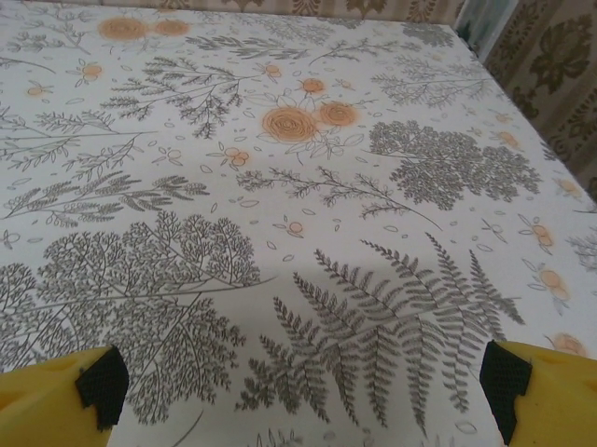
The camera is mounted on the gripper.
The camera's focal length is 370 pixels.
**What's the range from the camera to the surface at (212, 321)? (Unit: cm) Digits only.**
17.5

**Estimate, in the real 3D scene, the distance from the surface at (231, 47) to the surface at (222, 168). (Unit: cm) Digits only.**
14.8

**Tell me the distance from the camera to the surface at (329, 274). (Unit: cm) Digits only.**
19.9

